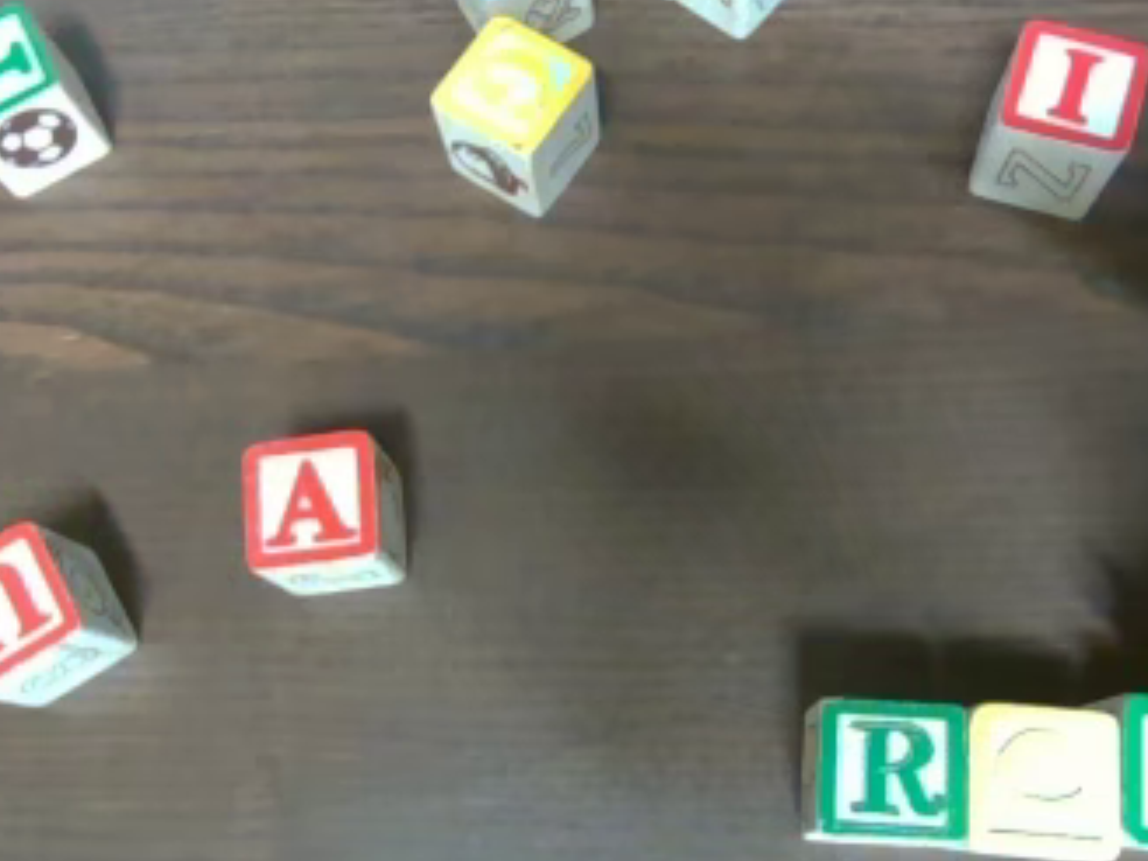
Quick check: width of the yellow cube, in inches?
approximately 1.6 inches
